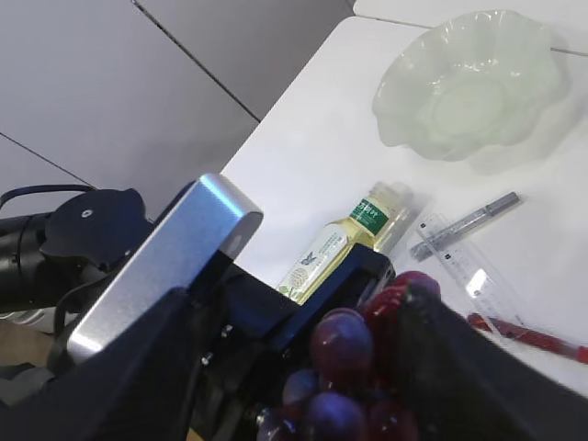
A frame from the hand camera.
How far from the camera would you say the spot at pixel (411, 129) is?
about 0.607 m
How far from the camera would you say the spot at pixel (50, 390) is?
about 0.073 m
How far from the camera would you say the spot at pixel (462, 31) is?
about 0.595 m
